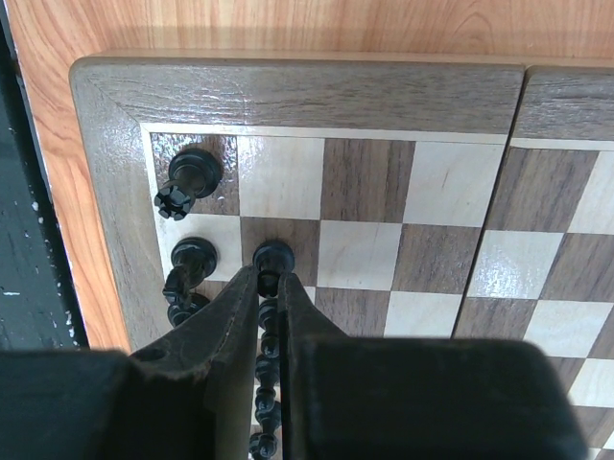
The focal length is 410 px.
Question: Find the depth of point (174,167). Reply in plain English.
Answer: Estimated at 14 centimeters.

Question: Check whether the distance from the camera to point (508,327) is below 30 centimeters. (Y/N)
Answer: Y

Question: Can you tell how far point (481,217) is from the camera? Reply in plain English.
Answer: I'd estimate 15 centimeters.

